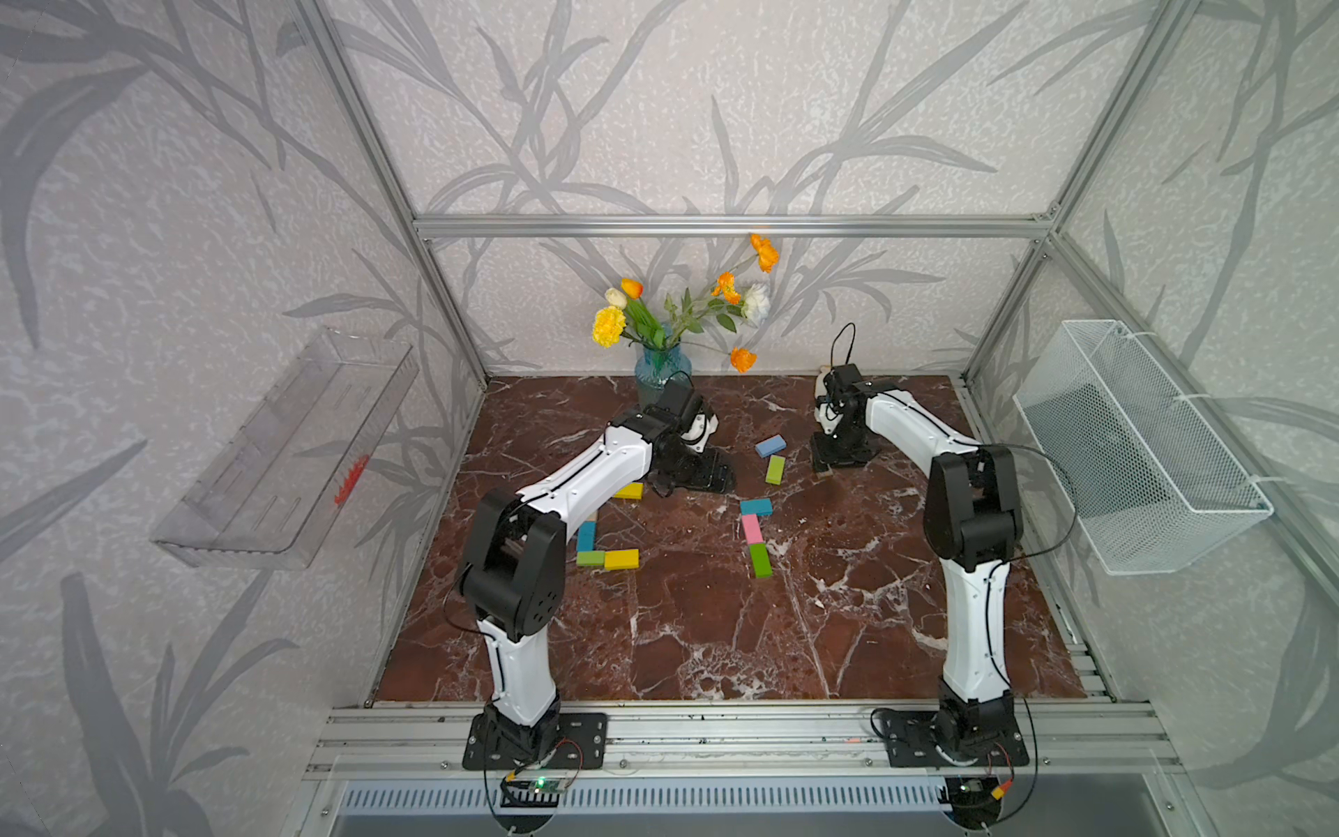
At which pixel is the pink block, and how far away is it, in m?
(753, 531), 0.962 m
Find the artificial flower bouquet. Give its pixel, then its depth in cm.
(628, 314), 100.9 cm
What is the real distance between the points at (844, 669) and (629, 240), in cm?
85.8
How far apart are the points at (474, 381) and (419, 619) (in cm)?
57.1
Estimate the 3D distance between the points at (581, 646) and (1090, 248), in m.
1.109
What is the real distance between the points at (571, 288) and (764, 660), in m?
0.812
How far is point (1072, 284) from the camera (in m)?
0.900
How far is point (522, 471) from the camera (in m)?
1.067
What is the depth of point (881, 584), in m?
0.910
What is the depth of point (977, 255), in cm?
103.8
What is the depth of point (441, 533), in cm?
97.8
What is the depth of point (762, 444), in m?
1.099
